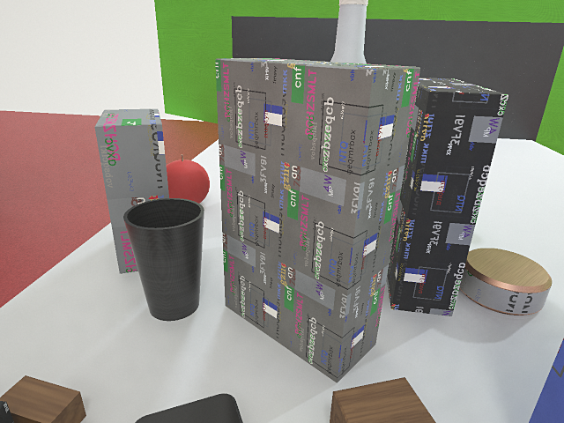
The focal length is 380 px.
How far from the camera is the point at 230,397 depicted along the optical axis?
0.275 m

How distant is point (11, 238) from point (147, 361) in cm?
201.9

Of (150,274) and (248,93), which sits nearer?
(248,93)

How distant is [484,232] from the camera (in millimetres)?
557

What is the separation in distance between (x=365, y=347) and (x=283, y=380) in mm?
75

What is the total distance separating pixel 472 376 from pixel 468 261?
137 millimetres

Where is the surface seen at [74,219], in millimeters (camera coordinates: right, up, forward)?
(-1159, -47, 2116)

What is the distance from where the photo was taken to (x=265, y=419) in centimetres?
26.8

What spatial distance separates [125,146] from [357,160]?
0.837 feet

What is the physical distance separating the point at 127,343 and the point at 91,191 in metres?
2.473

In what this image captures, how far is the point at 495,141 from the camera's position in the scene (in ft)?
1.007

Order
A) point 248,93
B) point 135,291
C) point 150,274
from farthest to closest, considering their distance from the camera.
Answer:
1. point 135,291
2. point 150,274
3. point 248,93

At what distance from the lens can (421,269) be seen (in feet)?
1.188

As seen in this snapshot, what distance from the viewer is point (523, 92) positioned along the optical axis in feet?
3.629

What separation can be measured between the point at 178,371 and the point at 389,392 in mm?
166

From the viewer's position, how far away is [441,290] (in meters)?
0.368

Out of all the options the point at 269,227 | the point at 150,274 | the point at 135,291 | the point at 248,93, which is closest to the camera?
the point at 248,93

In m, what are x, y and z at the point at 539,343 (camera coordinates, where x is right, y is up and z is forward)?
(0.236, -0.120, 0.347)

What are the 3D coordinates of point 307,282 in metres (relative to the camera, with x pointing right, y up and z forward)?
(0.020, -0.054, 0.289)

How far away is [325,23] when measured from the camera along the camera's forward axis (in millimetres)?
1104

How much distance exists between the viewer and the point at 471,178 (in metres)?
0.321

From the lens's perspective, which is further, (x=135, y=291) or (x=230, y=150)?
(x=135, y=291)
